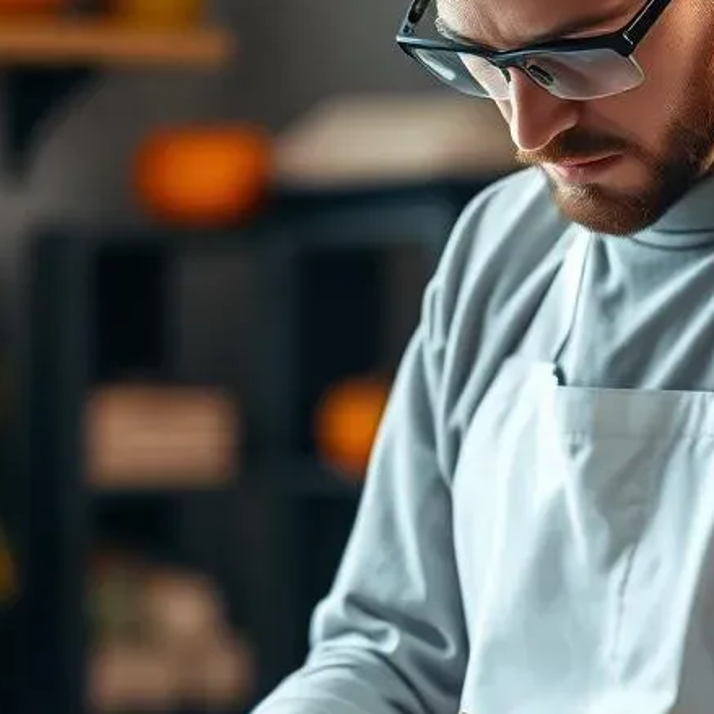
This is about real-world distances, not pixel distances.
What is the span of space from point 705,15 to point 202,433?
11.9 ft

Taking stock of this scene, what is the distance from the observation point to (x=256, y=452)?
5.39m

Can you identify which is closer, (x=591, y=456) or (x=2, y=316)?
(x=591, y=456)

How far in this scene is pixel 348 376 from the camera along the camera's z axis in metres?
5.33

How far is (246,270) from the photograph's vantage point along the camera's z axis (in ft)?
18.9

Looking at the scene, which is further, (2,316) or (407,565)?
(2,316)

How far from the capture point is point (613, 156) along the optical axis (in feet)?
5.59

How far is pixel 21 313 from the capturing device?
545cm

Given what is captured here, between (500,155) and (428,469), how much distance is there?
9.21ft

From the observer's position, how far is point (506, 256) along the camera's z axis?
6.51 ft

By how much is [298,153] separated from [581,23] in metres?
3.49

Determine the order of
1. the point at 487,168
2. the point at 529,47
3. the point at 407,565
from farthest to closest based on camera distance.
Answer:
the point at 487,168 > the point at 407,565 > the point at 529,47

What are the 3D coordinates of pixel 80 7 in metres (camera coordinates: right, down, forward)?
(-0.54, -0.68, 5.58)

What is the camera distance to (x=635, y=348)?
1839mm

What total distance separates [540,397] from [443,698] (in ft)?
0.81

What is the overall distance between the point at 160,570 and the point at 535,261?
3477mm

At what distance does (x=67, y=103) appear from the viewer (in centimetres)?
534

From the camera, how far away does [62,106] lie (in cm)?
530

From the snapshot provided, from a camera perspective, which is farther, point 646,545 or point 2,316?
point 2,316

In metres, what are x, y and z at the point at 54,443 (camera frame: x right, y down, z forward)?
(-0.55, 0.16, 5.21)

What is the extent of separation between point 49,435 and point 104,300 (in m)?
0.38

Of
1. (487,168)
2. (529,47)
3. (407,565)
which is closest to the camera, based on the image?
(529,47)

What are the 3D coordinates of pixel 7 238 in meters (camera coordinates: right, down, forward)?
(-0.67, -0.23, 5.45)
